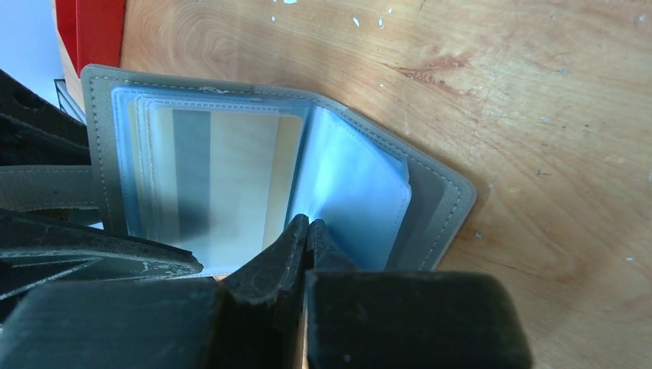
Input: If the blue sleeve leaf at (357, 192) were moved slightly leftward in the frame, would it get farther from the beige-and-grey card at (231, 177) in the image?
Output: no
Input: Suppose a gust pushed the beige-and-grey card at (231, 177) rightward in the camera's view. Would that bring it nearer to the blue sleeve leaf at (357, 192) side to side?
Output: yes
